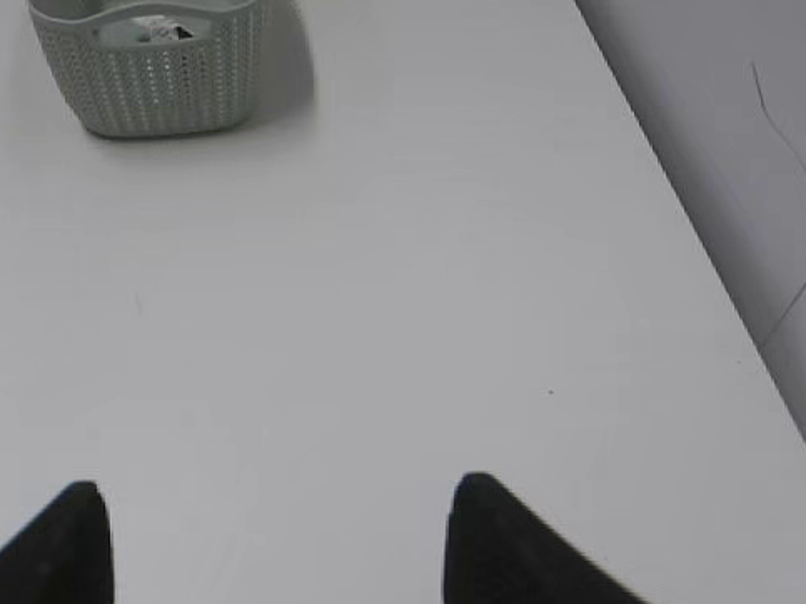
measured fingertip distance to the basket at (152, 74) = 17in
